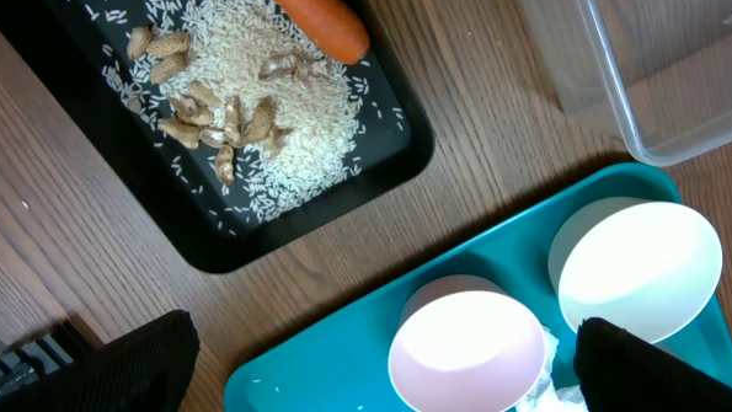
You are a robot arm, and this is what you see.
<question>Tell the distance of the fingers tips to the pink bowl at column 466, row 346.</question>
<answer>about 11.0 inches</answer>
